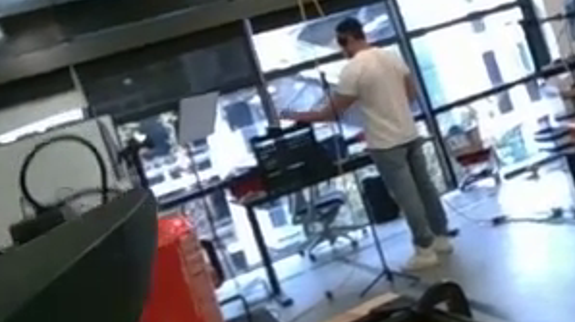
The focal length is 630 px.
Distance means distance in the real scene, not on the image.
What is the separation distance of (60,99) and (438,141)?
286.9 centimetres

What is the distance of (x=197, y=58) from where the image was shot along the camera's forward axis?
480.6 centimetres

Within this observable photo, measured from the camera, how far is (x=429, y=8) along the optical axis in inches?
194.57

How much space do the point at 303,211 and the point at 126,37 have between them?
1.843m

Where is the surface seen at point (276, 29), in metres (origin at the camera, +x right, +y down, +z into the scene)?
(-0.077, -1.026, 4.894)

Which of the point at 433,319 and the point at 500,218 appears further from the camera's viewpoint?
the point at 500,218

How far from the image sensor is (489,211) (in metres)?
4.704

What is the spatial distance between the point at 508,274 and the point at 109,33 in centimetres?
325.3

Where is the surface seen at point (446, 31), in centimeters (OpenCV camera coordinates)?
(128.0, -103.8, 494.8)

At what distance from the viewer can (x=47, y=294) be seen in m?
0.076

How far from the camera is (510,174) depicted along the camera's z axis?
192.35 inches

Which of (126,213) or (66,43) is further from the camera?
(66,43)

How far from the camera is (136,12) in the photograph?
4.753 meters

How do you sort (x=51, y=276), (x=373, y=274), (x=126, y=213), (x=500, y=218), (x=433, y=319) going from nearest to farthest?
(x=51, y=276)
(x=126, y=213)
(x=433, y=319)
(x=373, y=274)
(x=500, y=218)

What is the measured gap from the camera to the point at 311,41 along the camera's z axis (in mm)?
4918

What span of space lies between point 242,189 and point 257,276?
0.603 metres

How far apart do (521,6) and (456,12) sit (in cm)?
51.8

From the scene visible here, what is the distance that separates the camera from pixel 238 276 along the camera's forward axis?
13.847 feet

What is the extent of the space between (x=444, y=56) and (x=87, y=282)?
5.099 meters

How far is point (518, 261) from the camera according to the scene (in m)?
3.475

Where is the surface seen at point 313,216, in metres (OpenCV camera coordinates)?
(0.190, 0.387, 4.478)

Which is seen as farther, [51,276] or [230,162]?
[230,162]

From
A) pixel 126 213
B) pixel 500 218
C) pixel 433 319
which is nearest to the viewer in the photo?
pixel 126 213
